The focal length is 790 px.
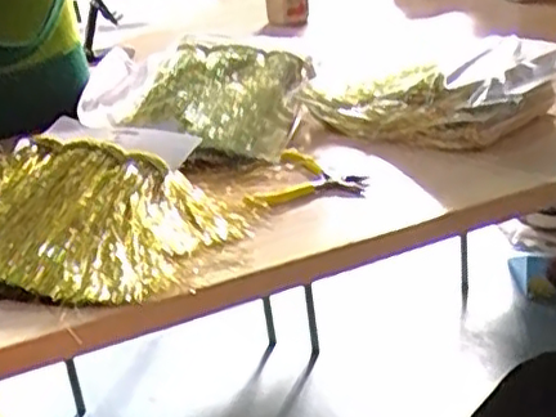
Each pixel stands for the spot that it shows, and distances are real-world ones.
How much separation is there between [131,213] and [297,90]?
0.285m

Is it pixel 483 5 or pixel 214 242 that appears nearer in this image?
pixel 214 242

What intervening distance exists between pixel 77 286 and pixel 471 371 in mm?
1262

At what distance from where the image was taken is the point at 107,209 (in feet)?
2.094

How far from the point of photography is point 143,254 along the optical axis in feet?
1.954

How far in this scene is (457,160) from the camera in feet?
2.377

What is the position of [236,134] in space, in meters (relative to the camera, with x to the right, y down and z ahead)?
(-0.041, -0.072, 0.771)

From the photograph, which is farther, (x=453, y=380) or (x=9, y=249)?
(x=453, y=380)

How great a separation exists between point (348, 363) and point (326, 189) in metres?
1.165

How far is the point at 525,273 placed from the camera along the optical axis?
1.863 m

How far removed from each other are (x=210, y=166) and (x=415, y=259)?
1069 millimetres

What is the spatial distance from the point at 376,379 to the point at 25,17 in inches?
47.89

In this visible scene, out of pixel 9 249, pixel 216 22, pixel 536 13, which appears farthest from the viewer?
pixel 216 22

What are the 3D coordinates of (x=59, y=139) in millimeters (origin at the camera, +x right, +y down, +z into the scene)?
(-208, -66, 758)

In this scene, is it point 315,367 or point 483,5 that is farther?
point 315,367

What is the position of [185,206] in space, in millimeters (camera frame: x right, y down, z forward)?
(-79, -2, 681)

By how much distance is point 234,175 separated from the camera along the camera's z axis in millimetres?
734

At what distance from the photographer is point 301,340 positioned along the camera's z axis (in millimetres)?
1780

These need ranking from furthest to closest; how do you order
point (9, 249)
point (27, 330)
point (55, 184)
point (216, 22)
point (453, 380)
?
point (453, 380) > point (216, 22) > point (55, 184) > point (9, 249) > point (27, 330)

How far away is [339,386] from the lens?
1.780 metres

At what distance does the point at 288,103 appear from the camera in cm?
83.3

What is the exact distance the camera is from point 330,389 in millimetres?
1765

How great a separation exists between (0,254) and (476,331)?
138.1 centimetres
